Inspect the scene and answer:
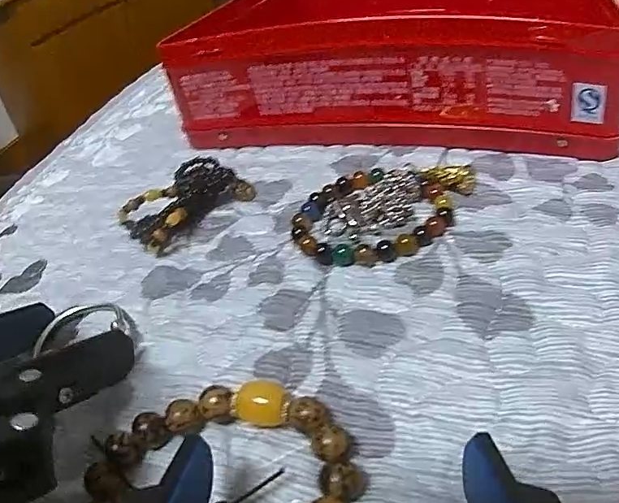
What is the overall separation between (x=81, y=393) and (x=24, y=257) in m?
0.15

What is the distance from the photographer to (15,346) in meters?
0.17

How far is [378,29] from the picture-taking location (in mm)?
208

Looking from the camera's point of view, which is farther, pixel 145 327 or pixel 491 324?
pixel 145 327

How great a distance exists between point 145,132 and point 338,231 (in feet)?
0.67

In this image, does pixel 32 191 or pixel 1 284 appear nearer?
pixel 1 284

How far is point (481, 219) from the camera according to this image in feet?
0.62

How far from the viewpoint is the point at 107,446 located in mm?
135

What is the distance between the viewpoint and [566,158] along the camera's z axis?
21.4 centimetres

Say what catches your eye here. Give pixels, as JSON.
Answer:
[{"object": "brown bead bracelet", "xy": [257, 488]}]

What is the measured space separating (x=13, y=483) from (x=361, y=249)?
5.38 inches

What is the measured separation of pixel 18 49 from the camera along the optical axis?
4.312ft

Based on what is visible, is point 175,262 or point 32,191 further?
point 32,191

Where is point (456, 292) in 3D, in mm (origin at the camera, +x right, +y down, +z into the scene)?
(50, 13, 165)

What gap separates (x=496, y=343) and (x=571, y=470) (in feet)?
0.16

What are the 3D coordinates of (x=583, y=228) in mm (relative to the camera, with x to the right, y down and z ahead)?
(106, -12, 175)

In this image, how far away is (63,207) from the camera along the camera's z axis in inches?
11.01

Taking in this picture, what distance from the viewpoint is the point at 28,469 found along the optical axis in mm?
94
